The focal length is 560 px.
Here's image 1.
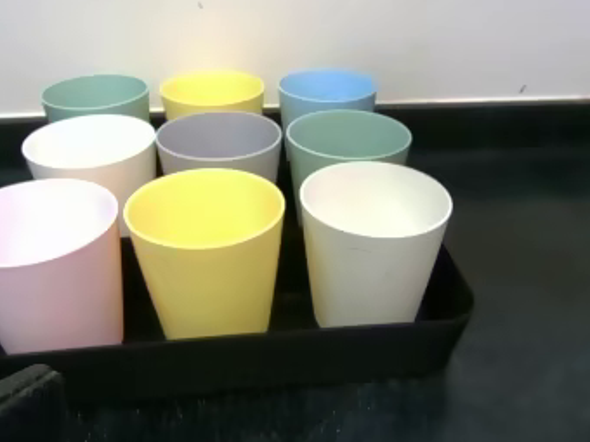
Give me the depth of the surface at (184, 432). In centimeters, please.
27.3
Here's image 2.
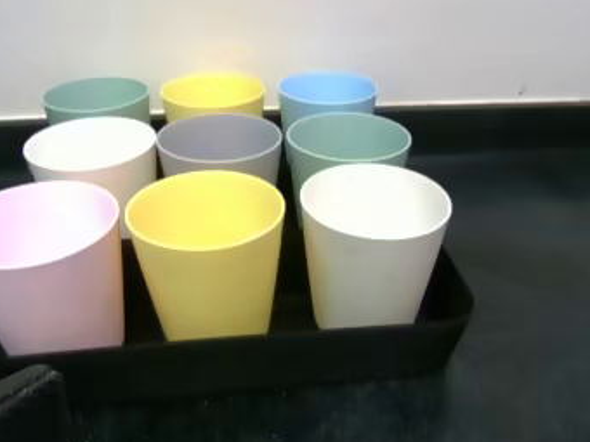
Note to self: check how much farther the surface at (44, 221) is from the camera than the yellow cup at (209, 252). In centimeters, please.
6.1
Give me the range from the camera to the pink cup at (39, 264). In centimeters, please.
24.5
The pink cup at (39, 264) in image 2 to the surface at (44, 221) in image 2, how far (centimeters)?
7.8
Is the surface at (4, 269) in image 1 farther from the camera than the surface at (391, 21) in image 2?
no
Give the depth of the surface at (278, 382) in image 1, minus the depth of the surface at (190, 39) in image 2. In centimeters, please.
-19.8
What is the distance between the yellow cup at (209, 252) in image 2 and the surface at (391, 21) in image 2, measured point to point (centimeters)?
33.8
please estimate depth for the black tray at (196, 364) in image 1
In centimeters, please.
27.9
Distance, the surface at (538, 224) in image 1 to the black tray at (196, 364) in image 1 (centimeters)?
32.1
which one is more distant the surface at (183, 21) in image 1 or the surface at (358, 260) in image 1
surface at (183, 21) in image 1
